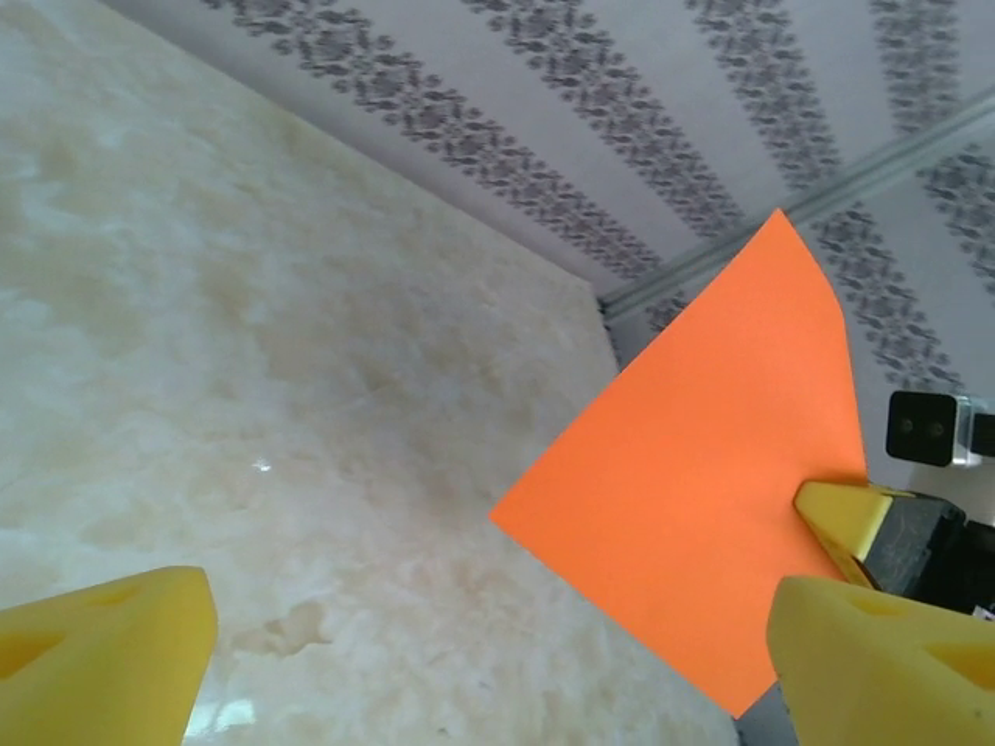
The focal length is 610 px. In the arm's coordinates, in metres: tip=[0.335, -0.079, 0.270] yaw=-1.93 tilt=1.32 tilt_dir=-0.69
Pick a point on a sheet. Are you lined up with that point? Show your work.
Sheet: pixel (700, 513)
Spot straight below the gripper: left of the picture
Gap right in the picture ≈ 0.180 m
Gap up in the picture ≈ 0.098 m
Picture right, in the arm's axes = (cos(yaw), sin(yaw)) = (cos(-1.93), sin(-1.93)) = (-0.352, -0.936)
Picture up, in the arm's axes = (-sin(yaw), cos(yaw)) = (0.936, -0.352)
Move = gap right · picture right + gap up · picture up = 0.180 · (-0.352, -0.936) + 0.098 · (0.936, -0.352) = (0.028, -0.203) m
New position = tip + move = (0.335, -0.079) + (0.028, -0.203) = (0.363, -0.282) m
Length of the move = √(0.028² + (-0.203)²) = 0.205 m
Lined up (within 0.02 m)? 0.205 ≥ 0.02, so no
